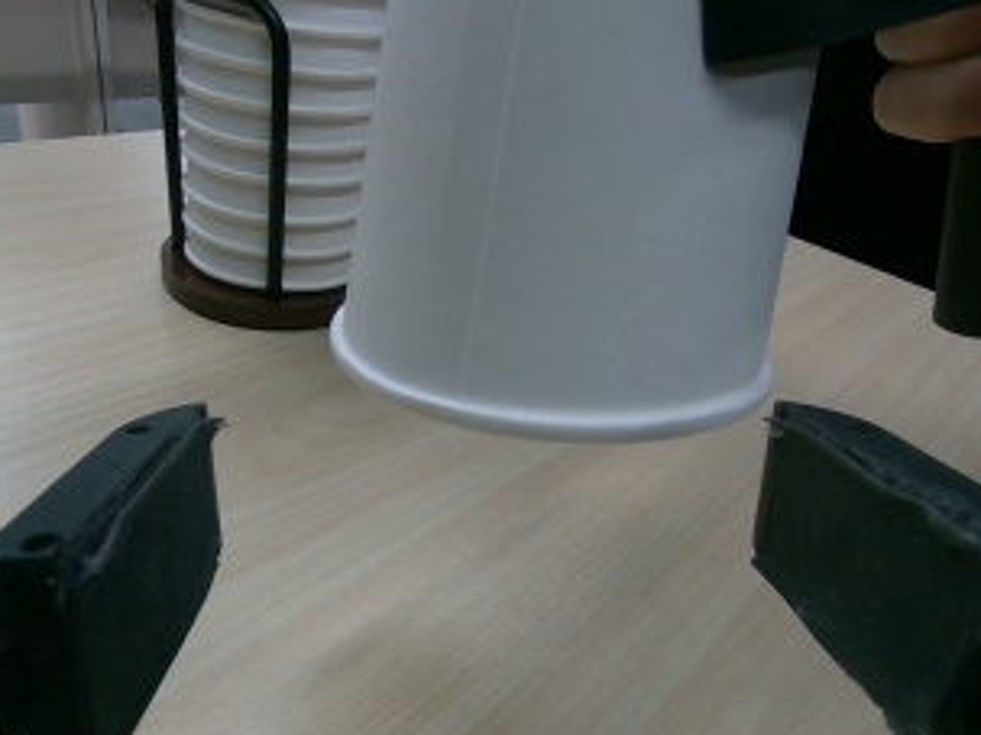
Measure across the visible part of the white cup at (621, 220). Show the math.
True size ≈ 6.9 cm
Edge pixels: (367, 186), (781, 242)
Size in the image = √((781 - 367)² + (242 - 186)²) = 418 px
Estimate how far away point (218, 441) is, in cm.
24.0
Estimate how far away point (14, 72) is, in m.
1.515
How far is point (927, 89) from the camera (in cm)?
15.1
